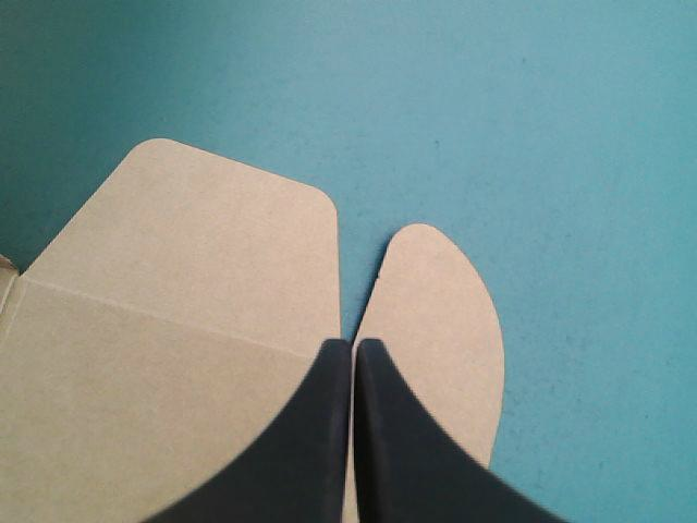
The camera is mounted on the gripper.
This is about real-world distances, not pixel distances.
Tell me the distance between pixel column 158, row 190 and pixel column 251, row 239. A rough figure will do. Say it as you would aloud.
six centimetres

How far away from the viewer does pixel column 320, row 424 sit? A rough figure will do. Say it as you would aloud.
eight centimetres

Please tell me the depth of pixel column 158, row 190 as seen from the camera. A rough figure will do. Say it as you would aloud.
thirty-one centimetres

What is the depth value of pixel column 251, row 239? A rough figure will do. Say it as you would aloud.
thirty-one centimetres

Depth to pixel column 204, row 97, please. A rough figure will do. Say it as you would aloud.
thirty-two centimetres

What's the as-the-crow-flies distance from pixel column 178, row 458 to pixel column 204, row 97? A rough figure will do. Say it as you would aloud.
twenty centimetres

Camera-to-pixel column 455, row 318 range? A rough figure will do. Say it as you would aloud.
thirty-three centimetres

